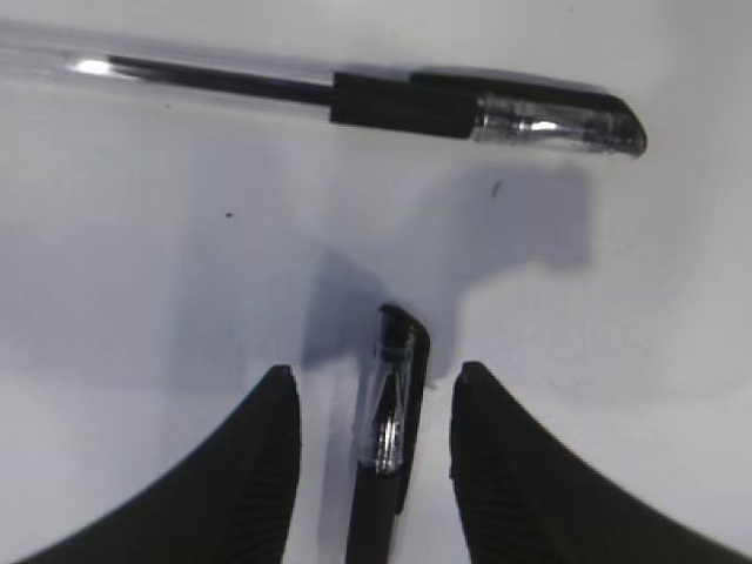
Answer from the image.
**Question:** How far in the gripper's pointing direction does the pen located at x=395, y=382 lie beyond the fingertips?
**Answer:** approx. 0.6 centimetres

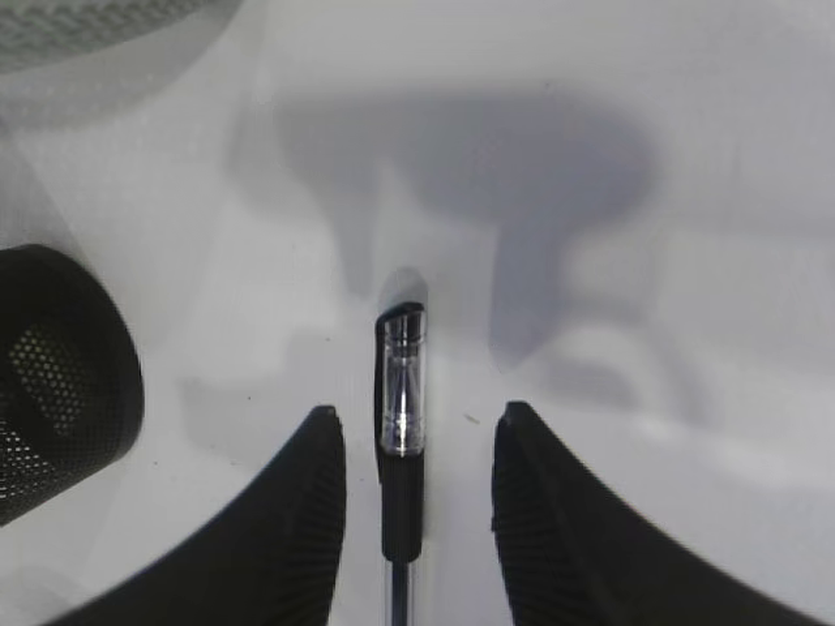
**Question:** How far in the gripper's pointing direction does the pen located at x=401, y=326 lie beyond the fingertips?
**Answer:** approx. 2.6 centimetres

